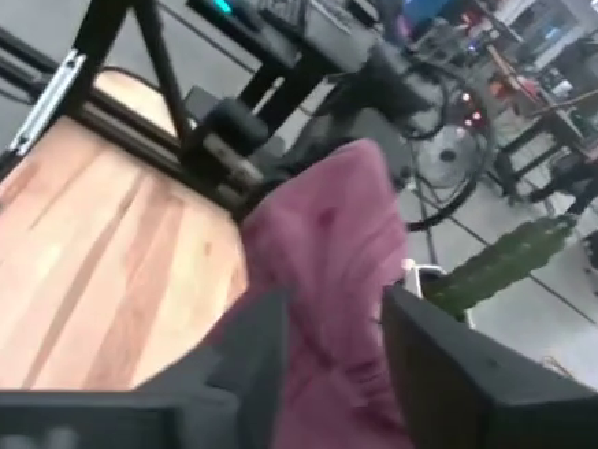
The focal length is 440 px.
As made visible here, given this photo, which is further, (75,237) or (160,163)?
(160,163)

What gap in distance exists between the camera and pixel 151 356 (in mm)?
519

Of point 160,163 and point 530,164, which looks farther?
point 530,164

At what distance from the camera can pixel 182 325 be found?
0.571 m

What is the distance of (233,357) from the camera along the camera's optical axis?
6.8 cm

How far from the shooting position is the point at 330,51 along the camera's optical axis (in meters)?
1.110

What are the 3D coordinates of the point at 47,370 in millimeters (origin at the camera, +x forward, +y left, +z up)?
(442, 254, -147)

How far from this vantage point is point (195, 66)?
252.0 centimetres

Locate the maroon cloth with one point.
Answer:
(325, 249)

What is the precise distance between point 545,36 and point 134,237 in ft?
17.295

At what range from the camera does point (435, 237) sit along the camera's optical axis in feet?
10.657

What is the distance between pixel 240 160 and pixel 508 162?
5.062 metres

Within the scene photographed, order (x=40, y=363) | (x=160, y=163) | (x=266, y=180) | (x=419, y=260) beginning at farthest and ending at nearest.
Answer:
(x=419, y=260)
(x=160, y=163)
(x=40, y=363)
(x=266, y=180)

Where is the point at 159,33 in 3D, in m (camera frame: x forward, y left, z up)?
(0.559, 0.178, 0.242)

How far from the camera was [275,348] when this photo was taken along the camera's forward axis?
83 millimetres

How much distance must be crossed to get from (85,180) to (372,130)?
449 millimetres

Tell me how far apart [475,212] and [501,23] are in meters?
2.293

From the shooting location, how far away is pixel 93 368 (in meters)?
0.471
